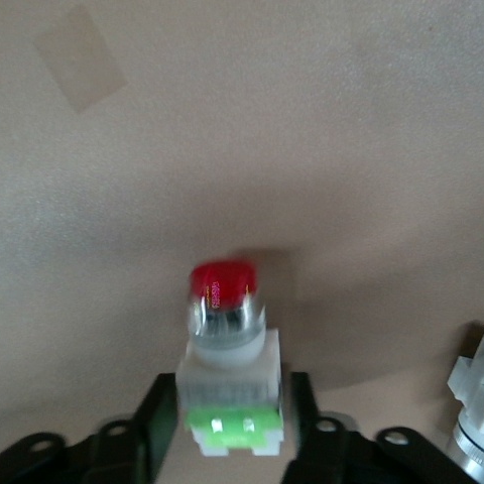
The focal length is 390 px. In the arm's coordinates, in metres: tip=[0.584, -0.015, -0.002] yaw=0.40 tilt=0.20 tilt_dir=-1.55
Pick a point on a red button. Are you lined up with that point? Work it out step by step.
Red button: pixel (227, 354)
Spot straight below the gripper: (233, 394)
Error right in the image ≈ 0.001 m
Error up in the image ≈ 0.029 m
Image right, in the arm's axes = (cos(yaw), sin(yaw)) = (cos(0.40), sin(0.40)) = (0.921, 0.389)
Image up, in the arm's axes = (-sin(yaw), cos(yaw)) = (-0.389, 0.921)
Move = error right * image right + error up * image up = 0.001 * (0.921, 0.389) + 0.029 * (-0.389, 0.921) = (-0.010, 0.027) m
New position = tip + move = (0.584, -0.015) + (-0.010, 0.027) = (0.574, 0.012) m
Length of the move = sqrt((-0.010)^2 + 0.027^2) = 0.029 m
Lined up (within 0.02 m)? 0.029 >= 0.02, so no
